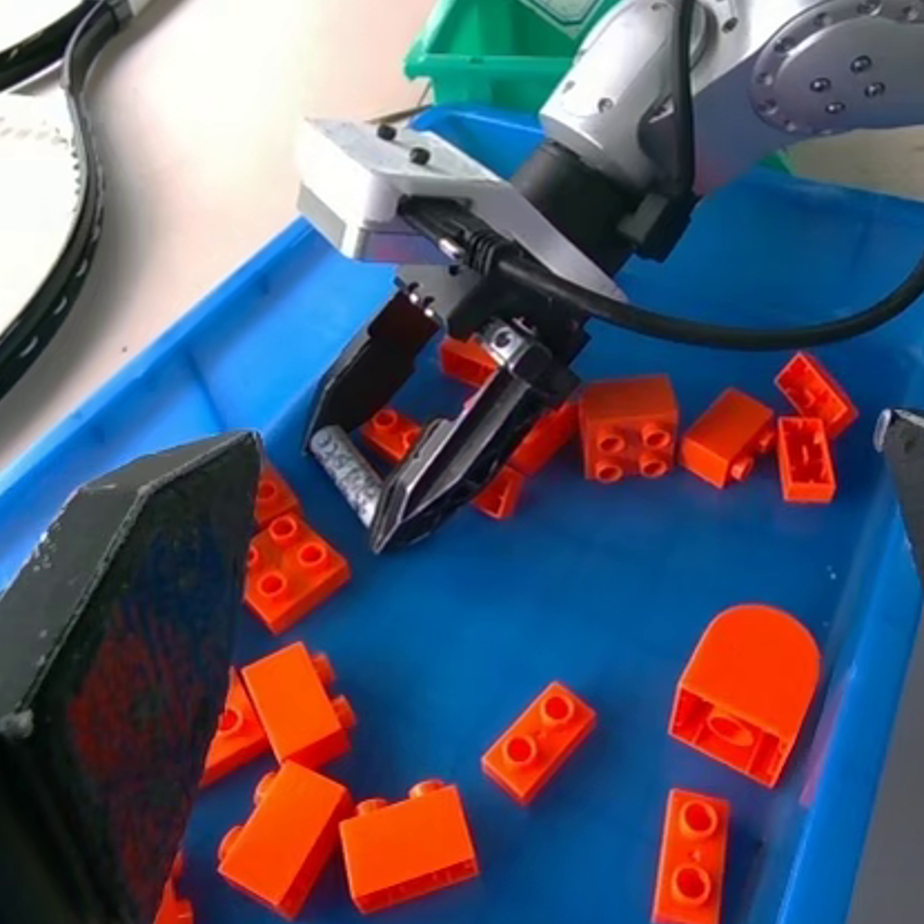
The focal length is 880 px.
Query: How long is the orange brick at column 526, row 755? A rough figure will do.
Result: The longest side of the orange brick at column 526, row 755 is approximately 1 in.
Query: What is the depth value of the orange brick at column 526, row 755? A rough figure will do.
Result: The distance from the camera to the orange brick at column 526, row 755 is 9 in.
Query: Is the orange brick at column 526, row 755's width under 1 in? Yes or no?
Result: Yes.
